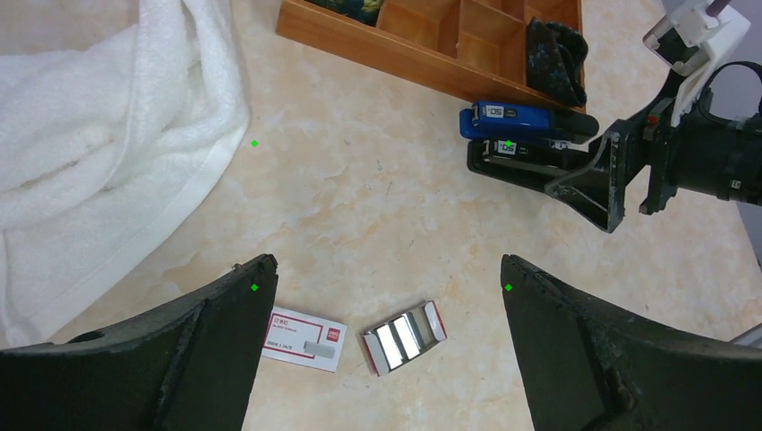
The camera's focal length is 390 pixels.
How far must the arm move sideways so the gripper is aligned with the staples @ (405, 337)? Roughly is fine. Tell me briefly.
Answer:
About 16 millimeters to the right, I think.
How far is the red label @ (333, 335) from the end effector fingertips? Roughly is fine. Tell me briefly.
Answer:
The gap is 191 millimeters.
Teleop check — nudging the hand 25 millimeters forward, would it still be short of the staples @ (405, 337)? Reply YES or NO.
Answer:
YES
